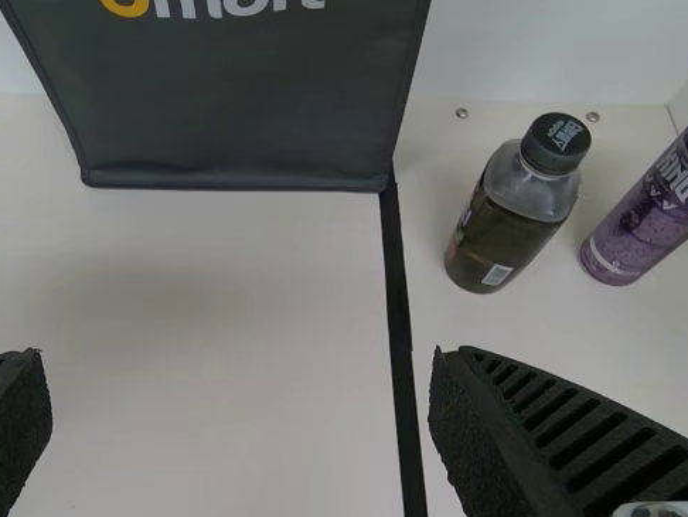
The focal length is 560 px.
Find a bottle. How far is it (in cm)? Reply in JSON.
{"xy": [525, 193], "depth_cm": 38.3}
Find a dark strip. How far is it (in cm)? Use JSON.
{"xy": [394, 250], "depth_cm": 51.7}
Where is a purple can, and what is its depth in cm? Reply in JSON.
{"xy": [685, 187], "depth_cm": 38.9}
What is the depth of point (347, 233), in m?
0.523
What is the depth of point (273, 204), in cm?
53.6
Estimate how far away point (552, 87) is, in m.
0.592
